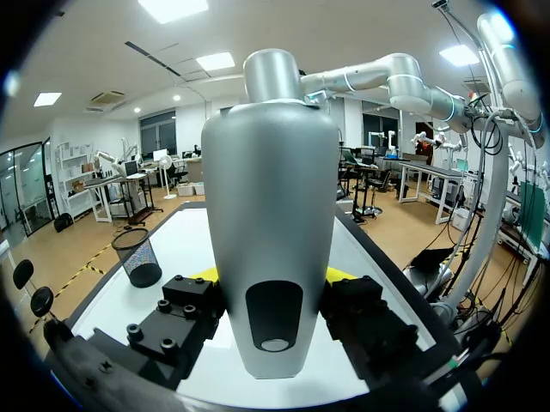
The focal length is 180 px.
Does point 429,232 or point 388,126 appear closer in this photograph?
point 429,232

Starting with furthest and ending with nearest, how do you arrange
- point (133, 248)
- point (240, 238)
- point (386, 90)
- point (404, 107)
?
point (386, 90)
point (404, 107)
point (133, 248)
point (240, 238)

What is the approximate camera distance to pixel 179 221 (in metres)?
0.58

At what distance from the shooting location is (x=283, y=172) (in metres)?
0.06

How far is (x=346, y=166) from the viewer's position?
231.7 centimetres

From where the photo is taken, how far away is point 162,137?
16.339ft

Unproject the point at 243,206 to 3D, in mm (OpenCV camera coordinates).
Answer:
(-11, 2, 66)

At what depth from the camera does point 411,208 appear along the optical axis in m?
2.57

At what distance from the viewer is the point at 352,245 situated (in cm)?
40.6

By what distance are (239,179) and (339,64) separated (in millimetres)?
3924

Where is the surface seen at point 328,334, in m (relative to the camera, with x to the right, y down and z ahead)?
(0.073, 0.181, 0.189)

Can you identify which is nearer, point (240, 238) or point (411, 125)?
point (240, 238)

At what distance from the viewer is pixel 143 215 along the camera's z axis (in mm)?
2517

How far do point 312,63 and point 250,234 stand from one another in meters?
3.83

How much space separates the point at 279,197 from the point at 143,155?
7035 mm

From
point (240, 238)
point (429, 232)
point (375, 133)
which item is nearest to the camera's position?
point (240, 238)

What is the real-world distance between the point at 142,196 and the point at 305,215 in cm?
379.6

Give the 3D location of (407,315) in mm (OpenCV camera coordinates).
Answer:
(207, 179, 181)

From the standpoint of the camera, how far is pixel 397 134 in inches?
190.68

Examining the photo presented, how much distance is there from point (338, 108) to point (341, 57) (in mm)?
2512

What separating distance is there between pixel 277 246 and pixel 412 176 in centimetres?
646.1

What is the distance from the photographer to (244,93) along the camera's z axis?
438.7cm
